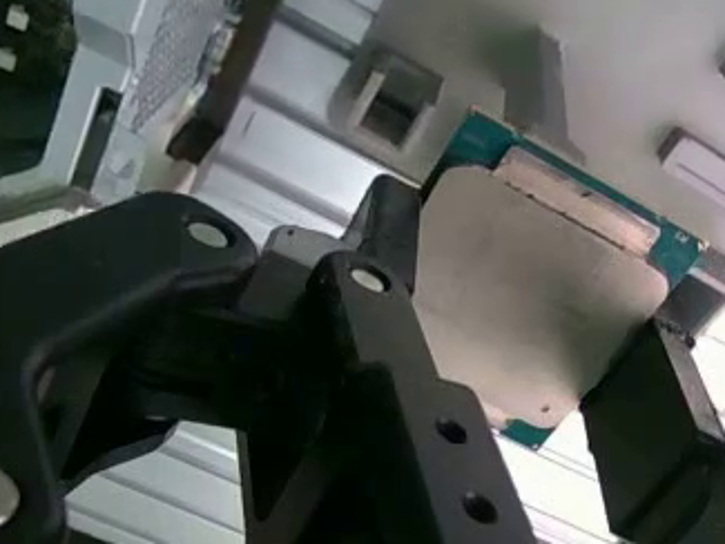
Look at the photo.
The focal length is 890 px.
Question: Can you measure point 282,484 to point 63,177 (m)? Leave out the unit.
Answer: 0.214

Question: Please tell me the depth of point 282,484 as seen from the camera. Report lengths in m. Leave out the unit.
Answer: 0.103

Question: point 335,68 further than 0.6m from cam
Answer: no

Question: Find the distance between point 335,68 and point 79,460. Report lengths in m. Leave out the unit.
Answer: 0.342

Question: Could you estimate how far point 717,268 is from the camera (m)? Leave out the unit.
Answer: 0.407

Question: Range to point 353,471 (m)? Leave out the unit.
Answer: 0.089

